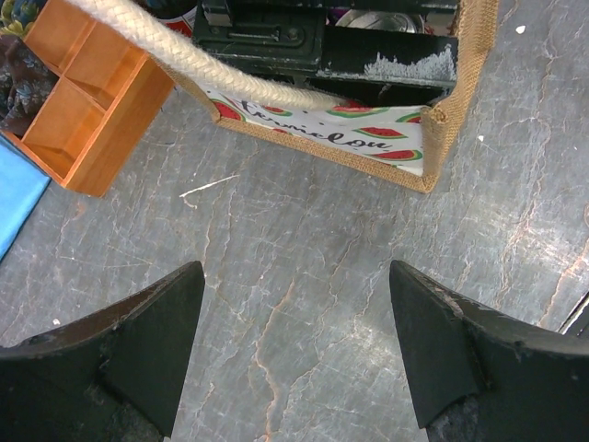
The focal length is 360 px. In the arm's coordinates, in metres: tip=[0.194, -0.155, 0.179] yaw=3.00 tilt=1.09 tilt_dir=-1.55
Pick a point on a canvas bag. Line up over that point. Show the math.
Canvas bag: pixel (416, 149)
Spot straight below the gripper: (356, 276)
Offset right in the picture ≈ 0.054 m
Offset up in the picture ≈ 0.077 m
Picture right, in the arm's axes = (cos(yaw), sin(yaw)) = (cos(3.00), sin(3.00)) = (-0.990, 0.141)
Picture up, in the arm's axes = (-sin(yaw), cos(yaw)) = (-0.141, -0.990)
Move = offset right · picture right + offset up · picture up = 0.054 · (-0.990, 0.141) + 0.077 · (-0.141, -0.990) = (-0.064, -0.069) m
Goal = tip + move = (0.194, -0.155) + (-0.064, -0.069) = (0.130, -0.224) m
Distance to move = √((-0.064)² + (-0.069)²) = 0.094 m
Lined up to begin with (within 0.02 m)? 0.094 ≥ 0.02, so no
